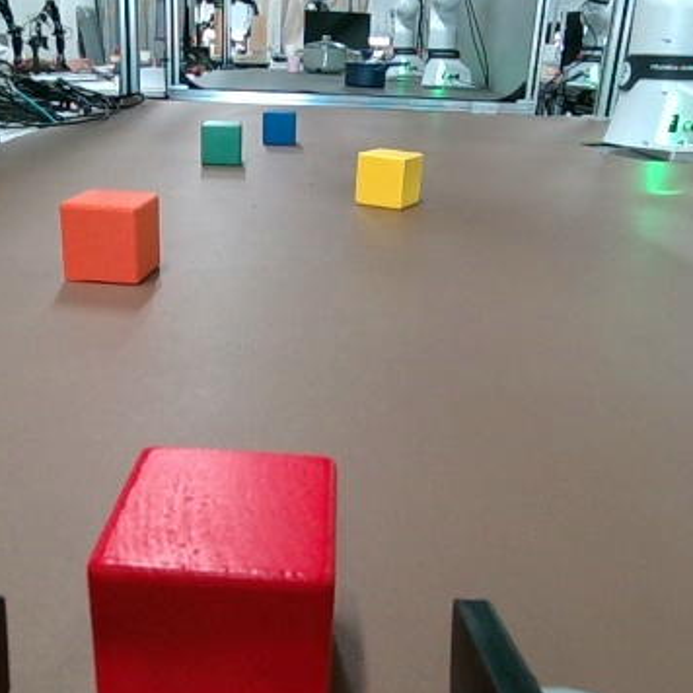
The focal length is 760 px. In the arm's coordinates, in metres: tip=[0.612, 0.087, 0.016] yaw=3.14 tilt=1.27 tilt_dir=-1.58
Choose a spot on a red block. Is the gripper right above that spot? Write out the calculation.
Red block: at (209, 571)
Spot straight below the gripper: (231, 616)
Error right in the image: about -0.004 m
Error up in the image: about -0.011 m, ignoring height (the point only appears above the landing spot because of the viewpoint)
Image right, in the arm's axes = (cos(yaw), sin(yaw)) = (cos(3.14), sin(3.14)) = (-1.000, 0.002)
Image up, in the arm's axes = (-sin(yaw), cos(yaw)) = (-0.002, -1.000)
Move = error right * image right + error up * image up = -0.004 * (-1.000, 0.002) + (-0.011) * (-0.002, -1.000) = (0.004, 0.011) m
Goal = tip + move = (0.612, 0.087) + (0.004, 0.011) = (0.616, 0.098) m
Distance to move = sqrt(0.004^2 + 0.011^2) = 0.012 m
Lined up (within 0.02 m)? 0.012 < 0.02, so yes
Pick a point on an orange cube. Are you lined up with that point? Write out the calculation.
Orange cube: at (109, 226)
Spot straight below the gripper: (231, 616)
Error right in the image: about -0.090 m
Error up in the image: about 0.319 m
Image right, in the arm's axes = (cos(yaw), sin(yaw)) = (cos(3.14), sin(3.14)) = (-1.000, 0.002)
Image up, in the arm's axes = (-sin(yaw), cos(yaw)) = (-0.002, -1.000)
Move = error right * image right + error up * image up = -0.090 * (-1.000, 0.002) + 0.319 * (-0.002, -1.000) = (0.089, -0.319) m
Goal = tip + move = (0.612, 0.087) + (0.089, -0.319) = (0.701, -0.232) m
Distance to move = sqrt(0.089^2 + (-0.319)^2) = 0.331 m
Lined up (within 0.02 m)? 0.331 >= 0.02, so no
